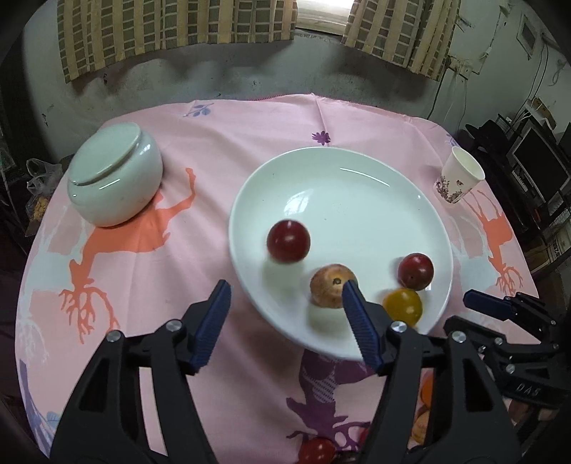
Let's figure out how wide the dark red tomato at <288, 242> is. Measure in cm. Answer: about 3.9 centimeters
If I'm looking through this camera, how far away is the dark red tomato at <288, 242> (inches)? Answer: about 7.4 inches
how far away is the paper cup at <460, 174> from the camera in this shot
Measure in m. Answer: about 0.242 meters
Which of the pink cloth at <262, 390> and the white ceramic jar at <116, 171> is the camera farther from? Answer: the white ceramic jar
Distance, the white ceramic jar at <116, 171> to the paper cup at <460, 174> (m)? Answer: about 0.443 meters
